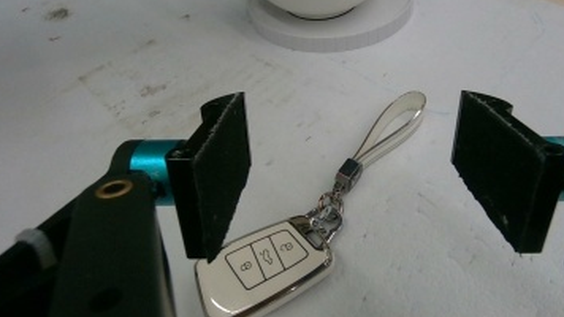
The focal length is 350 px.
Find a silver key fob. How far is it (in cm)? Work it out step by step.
Position in the image: (274, 262)
Endpoints: (203, 303), (322, 236)
Span in the image = √((322 - 203)² + (303 - 236)²) = 137 px
Real span ≈ 6.4 cm
Depth = focal length × real span / span in the image = 350 × 6.4 / 137 = 16.4 cm
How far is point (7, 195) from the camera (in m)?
0.228
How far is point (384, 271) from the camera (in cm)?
17.9
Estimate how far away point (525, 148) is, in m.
0.077
